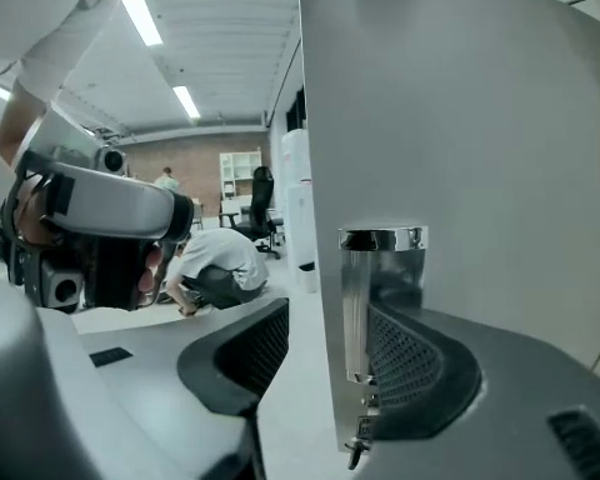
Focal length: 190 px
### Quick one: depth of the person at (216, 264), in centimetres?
In camera coordinates, the person at (216, 264) has a depth of 111.7 cm.

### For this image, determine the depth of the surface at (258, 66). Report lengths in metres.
The surface at (258, 66) has a depth from the camera of 2.244 m.

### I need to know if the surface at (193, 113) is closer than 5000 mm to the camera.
Yep.

